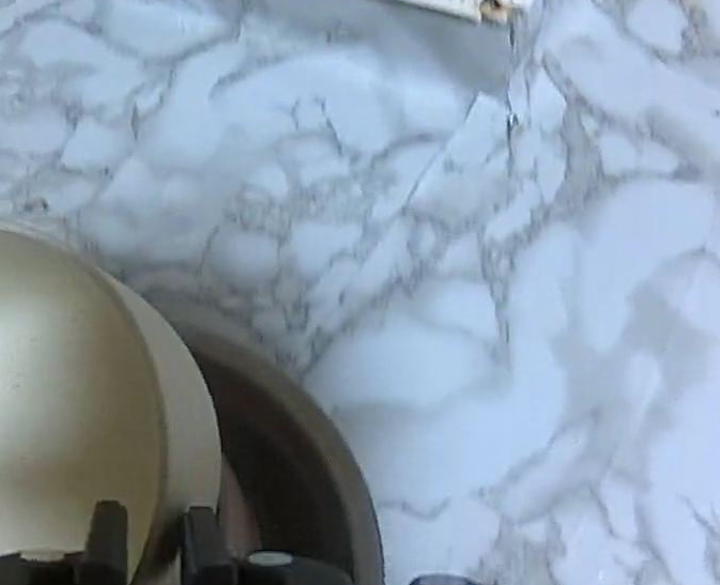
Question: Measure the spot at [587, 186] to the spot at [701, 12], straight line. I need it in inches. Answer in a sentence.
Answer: The segment joining the spot at [587, 186] and the spot at [701, 12] has a length of 5.8 in.

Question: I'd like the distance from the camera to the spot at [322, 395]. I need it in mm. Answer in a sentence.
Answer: Looking through the camera, the spot at [322, 395] is about 302 mm away.

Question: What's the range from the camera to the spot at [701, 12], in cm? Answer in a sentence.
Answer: The distance between the lens and the spot at [701, 12] is 38.9 cm.

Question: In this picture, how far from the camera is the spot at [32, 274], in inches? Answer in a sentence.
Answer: From the lens, the spot at [32, 274] is about 6.8 in away.

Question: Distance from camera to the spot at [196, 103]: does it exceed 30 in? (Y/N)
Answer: N

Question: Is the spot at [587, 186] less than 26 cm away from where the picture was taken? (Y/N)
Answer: N

